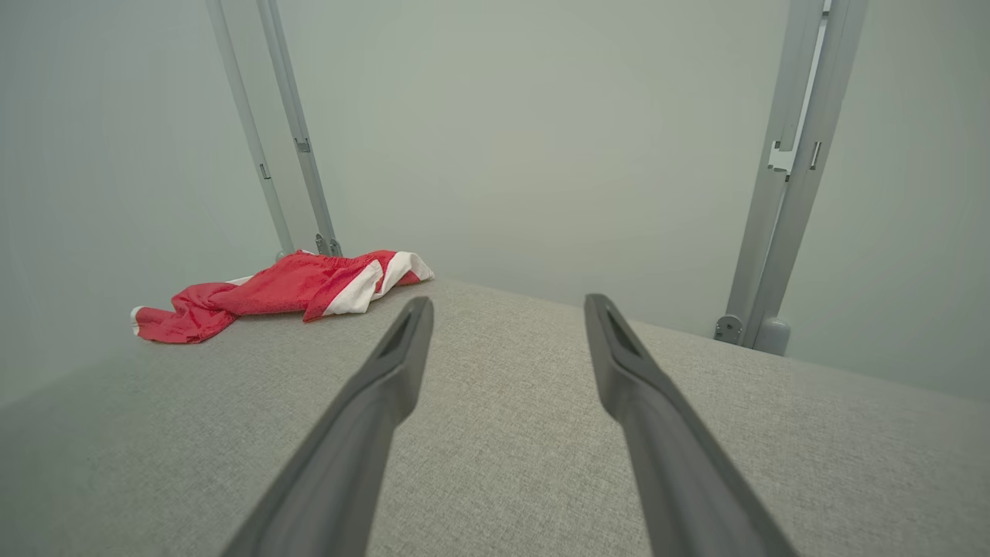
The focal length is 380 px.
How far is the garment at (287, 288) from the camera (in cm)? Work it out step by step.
Real span ≈ 35.8 cm
Edge pixels: (131, 317), (425, 264)
Apparent span = √((425 - 131)² + (317 - 264)²) = 299 px
Distance = focal length · real span / apparent span = 380 · 35.8 / 299 = 45.5 cm
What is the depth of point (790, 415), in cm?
25.4
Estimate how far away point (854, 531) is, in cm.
18.0
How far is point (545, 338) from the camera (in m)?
0.352
